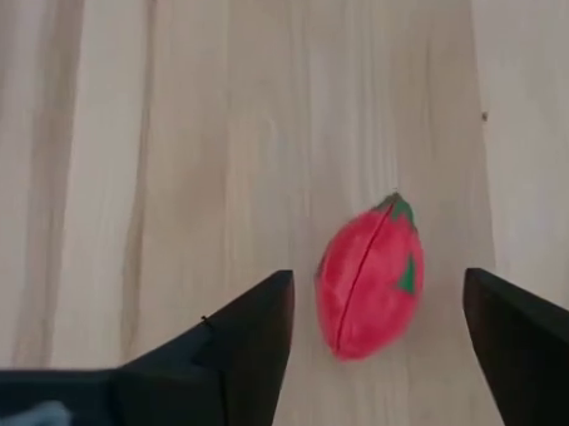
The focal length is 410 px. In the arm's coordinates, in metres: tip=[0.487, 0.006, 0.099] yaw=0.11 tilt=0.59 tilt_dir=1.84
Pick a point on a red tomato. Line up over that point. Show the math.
Red tomato: pixel (370, 282)
Going straight down, the gripper lands at: (380, 293)
Offset right in the image ≈ -0.004 m
Offset up in the image ≈ 0.003 m
Image right, in the arm's axes = (cos(yaw), sin(yaw)) = (cos(0.11), sin(0.11)) = (0.994, 0.110)
Image up, in the arm's axes = (-sin(yaw), cos(yaw)) = (-0.110, 0.994)
Move = offset right × image right + offset up × image up = -0.004 × (0.994, 0.110) + 0.003 × (-0.110, 0.994) = (-0.004, 0.003) m
Goal = tip + move = (0.487, 0.006) + (-0.004, 0.003) = (0.483, 0.009) m
Distance to move = √((-0.004)² + 0.003²) = 0.005 m
Lined up before the move (within 0.02 m)? 0.005 < 0.02, so yes
